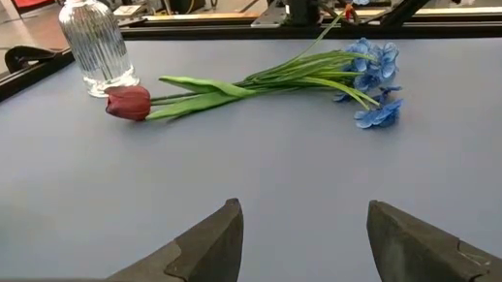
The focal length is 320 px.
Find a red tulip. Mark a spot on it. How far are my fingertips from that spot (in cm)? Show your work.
Where the fingertips would meet: at (307, 213), depth ≈ 11.0 cm
Red tulip: at (127, 98), depth ≈ 32.0 cm
Ahead = object depth - fingertip depth = 32.0 - 11.0 = 21.0 cm
Right of the fingertips ≈ -16.4 cm
Down from the fingertips ≈ -8.1 cm
Straight-line distance = √(ahead² + right² + down²) = √(21.0² + (-16.4)² + (-8.1)²) = 27.8 cm
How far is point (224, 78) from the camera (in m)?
0.410
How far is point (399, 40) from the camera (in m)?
0.465
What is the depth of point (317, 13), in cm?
51.3
